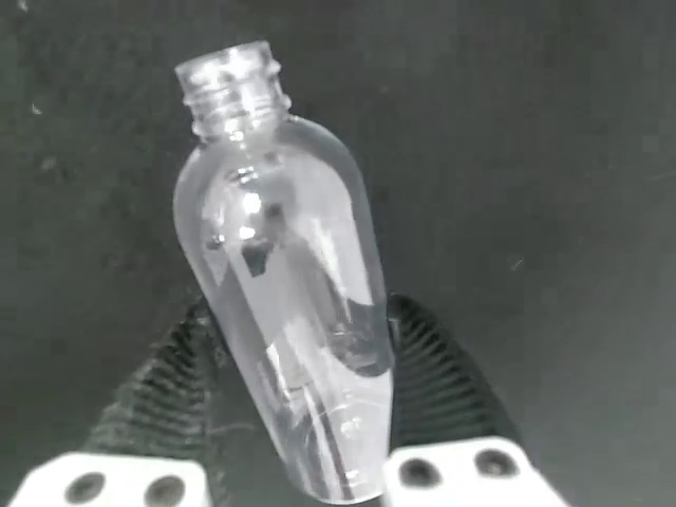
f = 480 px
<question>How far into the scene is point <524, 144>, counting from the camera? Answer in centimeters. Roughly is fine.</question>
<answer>Maybe 13 centimeters.</answer>
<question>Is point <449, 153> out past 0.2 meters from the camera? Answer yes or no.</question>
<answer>no</answer>
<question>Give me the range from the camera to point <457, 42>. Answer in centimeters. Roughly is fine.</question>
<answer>Its depth is about 12 centimeters.</answer>
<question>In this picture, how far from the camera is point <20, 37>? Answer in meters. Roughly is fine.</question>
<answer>Somewhere near 0.10 meters.</answer>
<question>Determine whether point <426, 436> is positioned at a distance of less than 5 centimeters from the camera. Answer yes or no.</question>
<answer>no</answer>
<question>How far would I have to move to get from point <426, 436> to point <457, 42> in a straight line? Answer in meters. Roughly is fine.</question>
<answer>The distance is about 0.09 meters.</answer>
